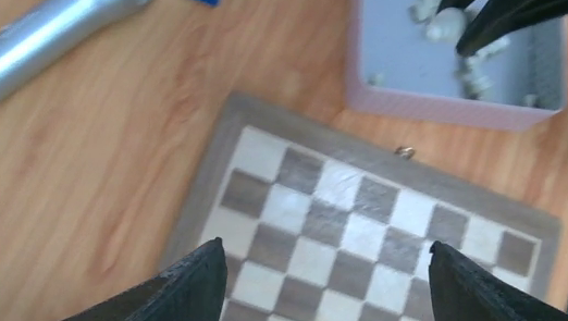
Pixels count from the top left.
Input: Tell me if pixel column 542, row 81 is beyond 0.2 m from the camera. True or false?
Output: true
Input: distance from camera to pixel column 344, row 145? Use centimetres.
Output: 36.0 cm
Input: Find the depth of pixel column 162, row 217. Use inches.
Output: 14.2 in
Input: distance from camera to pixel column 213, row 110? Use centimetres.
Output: 38.1 cm
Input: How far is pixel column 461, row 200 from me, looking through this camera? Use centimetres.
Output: 35.9 cm
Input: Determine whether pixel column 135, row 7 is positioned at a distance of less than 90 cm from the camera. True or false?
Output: true
